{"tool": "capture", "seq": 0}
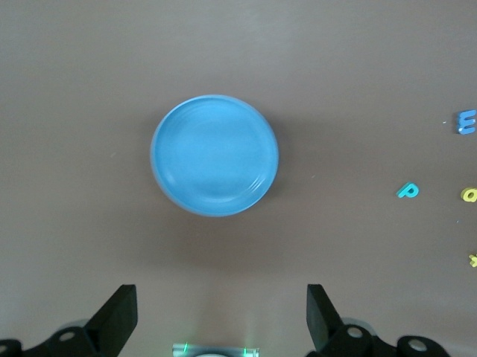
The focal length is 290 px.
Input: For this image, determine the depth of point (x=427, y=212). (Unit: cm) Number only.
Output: 51.3
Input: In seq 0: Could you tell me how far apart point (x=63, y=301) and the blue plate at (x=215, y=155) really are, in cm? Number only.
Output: 45.1
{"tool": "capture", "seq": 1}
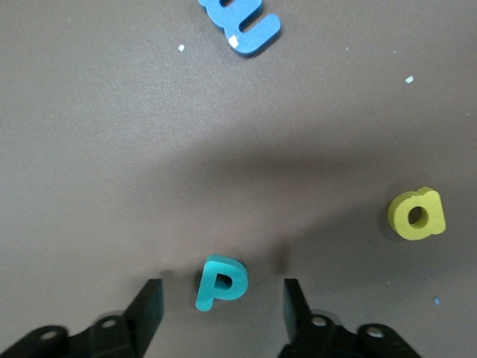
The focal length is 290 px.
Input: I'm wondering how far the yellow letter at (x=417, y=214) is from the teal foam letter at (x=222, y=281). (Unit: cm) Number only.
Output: 11.0
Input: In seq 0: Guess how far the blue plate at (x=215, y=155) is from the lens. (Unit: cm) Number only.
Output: 46.8
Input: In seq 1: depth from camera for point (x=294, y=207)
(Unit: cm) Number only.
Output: 15.3
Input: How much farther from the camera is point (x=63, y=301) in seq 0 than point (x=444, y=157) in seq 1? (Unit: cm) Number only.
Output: 44.4
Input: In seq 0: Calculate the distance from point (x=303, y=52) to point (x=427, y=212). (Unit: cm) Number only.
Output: 35.9
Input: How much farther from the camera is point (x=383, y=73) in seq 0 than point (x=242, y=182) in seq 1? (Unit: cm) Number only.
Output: 27.8
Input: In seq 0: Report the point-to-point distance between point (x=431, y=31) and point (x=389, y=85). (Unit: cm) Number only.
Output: 8.7
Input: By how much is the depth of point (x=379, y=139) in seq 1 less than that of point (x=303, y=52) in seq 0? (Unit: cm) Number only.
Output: 27.3
